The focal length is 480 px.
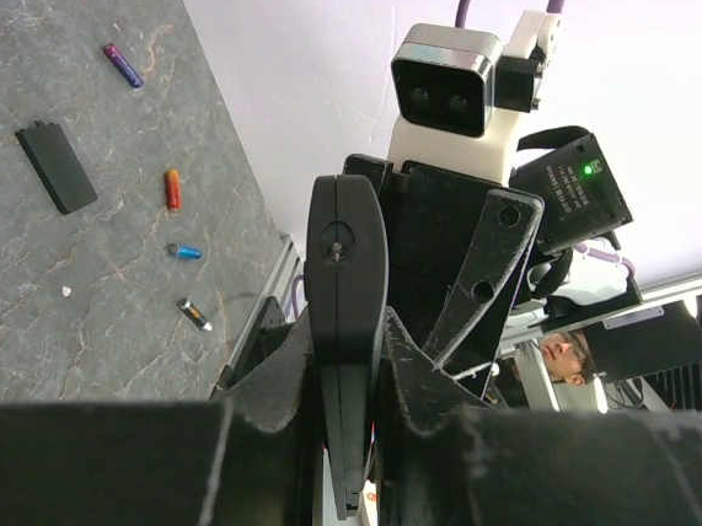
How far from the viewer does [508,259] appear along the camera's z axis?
0.193 metres

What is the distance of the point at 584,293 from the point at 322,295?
46.4 cm

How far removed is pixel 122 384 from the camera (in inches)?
12.72

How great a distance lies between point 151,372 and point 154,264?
3.62 inches

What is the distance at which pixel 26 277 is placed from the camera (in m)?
0.272

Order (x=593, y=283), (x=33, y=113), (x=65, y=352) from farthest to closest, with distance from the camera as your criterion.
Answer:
(x=593, y=283) → (x=33, y=113) → (x=65, y=352)

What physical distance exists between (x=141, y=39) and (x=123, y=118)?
13.3cm

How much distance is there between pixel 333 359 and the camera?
80mm

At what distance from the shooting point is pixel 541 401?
1100 millimetres

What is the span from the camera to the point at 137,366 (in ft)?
1.127

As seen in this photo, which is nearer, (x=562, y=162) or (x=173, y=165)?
(x=562, y=162)

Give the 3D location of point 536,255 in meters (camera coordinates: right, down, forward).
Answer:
(0.116, -0.005, 0.298)

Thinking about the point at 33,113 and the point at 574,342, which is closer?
the point at 33,113

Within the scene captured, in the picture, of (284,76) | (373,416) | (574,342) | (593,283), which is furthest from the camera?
(574,342)

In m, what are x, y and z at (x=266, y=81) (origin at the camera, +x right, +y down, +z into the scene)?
(-0.127, -0.272, 0.718)

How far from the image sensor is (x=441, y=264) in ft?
0.726

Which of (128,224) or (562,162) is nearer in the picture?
(562,162)

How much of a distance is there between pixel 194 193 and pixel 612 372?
892 millimetres

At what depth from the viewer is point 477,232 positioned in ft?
0.652

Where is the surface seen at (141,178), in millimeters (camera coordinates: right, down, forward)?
(-182, -73, 419)

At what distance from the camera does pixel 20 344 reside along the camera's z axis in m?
0.256

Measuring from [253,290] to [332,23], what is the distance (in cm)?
40.1

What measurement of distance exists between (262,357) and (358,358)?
18.82 inches
